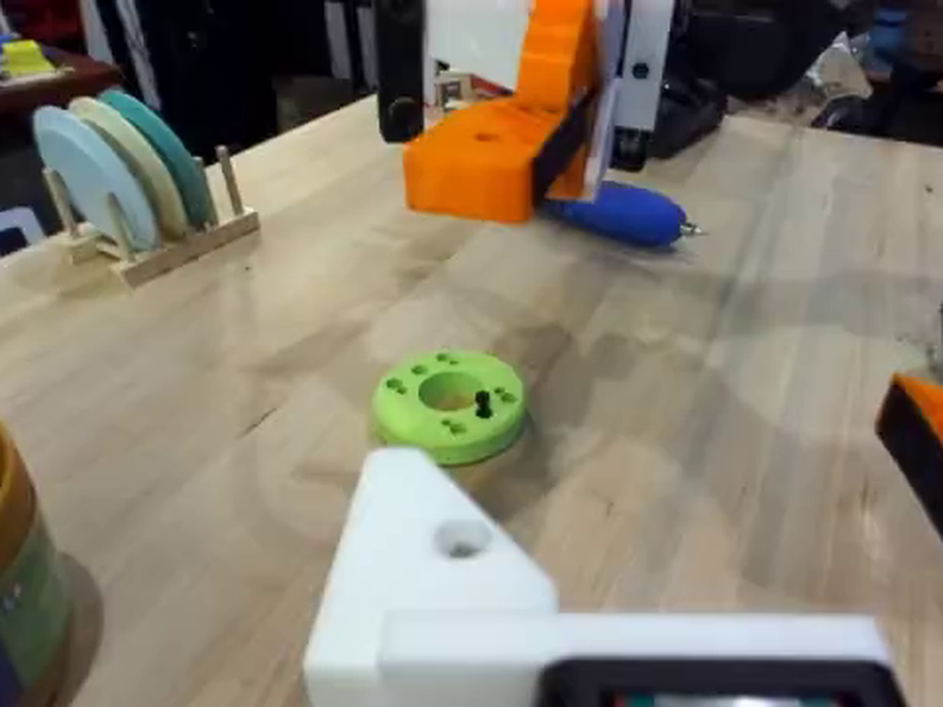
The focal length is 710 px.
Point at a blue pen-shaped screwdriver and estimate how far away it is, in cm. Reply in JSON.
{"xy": [617, 213], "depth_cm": 60.2}
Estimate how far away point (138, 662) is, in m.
0.297
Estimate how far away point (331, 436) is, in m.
0.413
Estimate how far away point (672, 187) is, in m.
0.732
